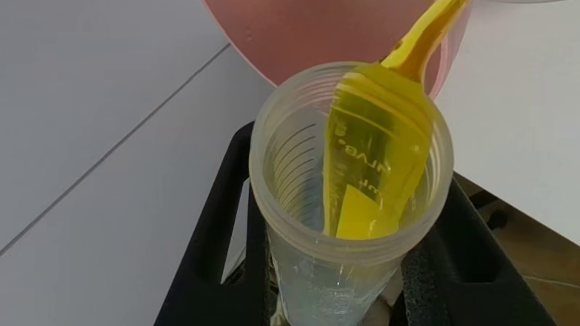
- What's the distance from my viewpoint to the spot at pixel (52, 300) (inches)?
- 15.9 in.
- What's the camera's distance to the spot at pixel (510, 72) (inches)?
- 10.5 in.
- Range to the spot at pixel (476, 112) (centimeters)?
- 30.7 cm.
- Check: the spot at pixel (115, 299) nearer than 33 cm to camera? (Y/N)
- N.
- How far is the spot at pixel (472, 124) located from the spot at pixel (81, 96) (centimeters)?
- 26.5 cm.
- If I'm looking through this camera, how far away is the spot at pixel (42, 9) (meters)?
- 0.266 m.
